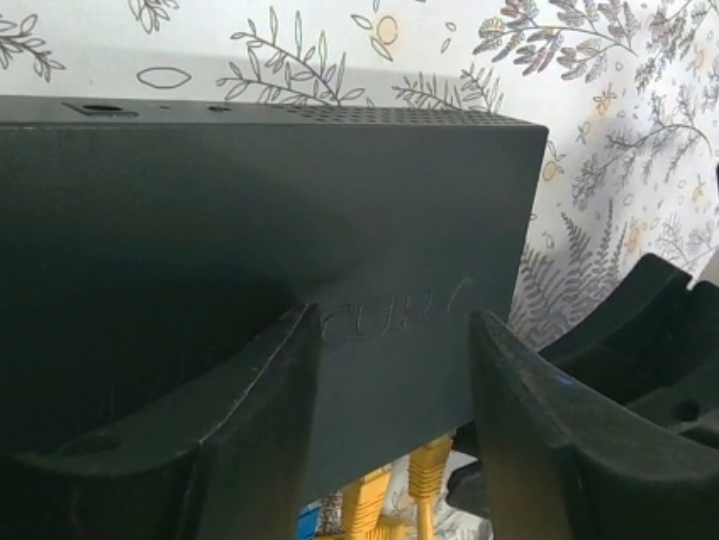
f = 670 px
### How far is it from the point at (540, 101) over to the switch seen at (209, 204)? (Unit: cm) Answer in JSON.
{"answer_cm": 15.0}

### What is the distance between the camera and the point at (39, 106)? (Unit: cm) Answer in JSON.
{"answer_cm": 11.2}

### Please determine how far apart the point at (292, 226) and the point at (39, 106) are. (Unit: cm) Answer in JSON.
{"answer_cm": 5.2}

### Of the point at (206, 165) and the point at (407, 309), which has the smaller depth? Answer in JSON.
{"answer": "point at (206, 165)"}

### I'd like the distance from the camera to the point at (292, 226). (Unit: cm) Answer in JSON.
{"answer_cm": 14.1}

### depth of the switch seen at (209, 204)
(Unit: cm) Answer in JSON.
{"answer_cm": 12.5}

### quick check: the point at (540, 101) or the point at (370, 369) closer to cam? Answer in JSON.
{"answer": "point at (370, 369)"}

